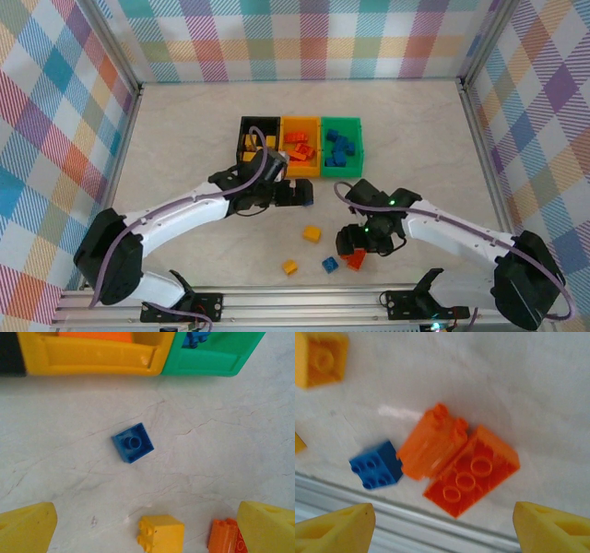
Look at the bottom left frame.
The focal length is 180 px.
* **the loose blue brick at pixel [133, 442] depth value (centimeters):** 18.7
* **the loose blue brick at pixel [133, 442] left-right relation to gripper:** left
